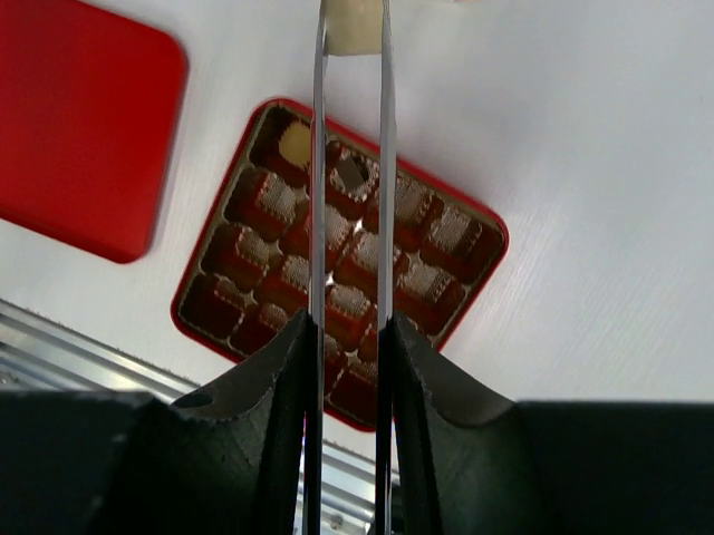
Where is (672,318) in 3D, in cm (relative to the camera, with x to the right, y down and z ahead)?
(23.4, 3.8, 32.2)

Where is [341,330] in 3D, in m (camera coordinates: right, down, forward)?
(-0.013, 0.048, 0.331)

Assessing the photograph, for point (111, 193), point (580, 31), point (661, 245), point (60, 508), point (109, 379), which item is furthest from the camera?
point (109, 379)

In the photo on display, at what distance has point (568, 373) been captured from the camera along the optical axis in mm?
345

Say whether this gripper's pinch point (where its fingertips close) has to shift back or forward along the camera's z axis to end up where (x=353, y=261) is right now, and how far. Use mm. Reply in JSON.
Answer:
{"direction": "forward", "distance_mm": 178}

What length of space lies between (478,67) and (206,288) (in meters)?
0.250

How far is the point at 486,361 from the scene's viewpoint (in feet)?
1.153

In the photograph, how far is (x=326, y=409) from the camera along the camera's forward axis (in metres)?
0.318

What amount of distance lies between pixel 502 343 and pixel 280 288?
179 mm

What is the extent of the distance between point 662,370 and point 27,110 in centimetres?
54.0

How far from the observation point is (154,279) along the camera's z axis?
37.3 centimetres

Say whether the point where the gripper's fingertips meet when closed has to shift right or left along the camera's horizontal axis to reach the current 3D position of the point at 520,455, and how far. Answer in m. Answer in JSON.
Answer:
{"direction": "right", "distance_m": 0.016}

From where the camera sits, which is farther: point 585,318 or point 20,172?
point 20,172

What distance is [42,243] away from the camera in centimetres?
37.9

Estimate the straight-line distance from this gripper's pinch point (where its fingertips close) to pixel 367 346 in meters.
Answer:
0.182

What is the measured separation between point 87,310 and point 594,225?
42.7cm

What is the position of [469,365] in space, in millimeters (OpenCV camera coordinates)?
(90, 80, 354)

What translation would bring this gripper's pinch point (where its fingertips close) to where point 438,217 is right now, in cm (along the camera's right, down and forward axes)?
(6.1, -5.4, 16.8)

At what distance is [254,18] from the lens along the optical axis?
307mm

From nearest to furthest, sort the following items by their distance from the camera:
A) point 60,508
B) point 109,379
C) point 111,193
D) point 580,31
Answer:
point 60,508 < point 580,31 < point 111,193 < point 109,379

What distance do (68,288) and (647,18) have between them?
0.491 meters

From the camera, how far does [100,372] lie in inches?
16.04

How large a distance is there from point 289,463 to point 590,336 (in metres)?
0.314

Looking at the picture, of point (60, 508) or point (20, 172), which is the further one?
point (20, 172)

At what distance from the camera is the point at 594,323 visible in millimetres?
331

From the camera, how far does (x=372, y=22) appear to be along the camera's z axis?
0.112m

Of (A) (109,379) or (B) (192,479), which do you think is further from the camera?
(A) (109,379)
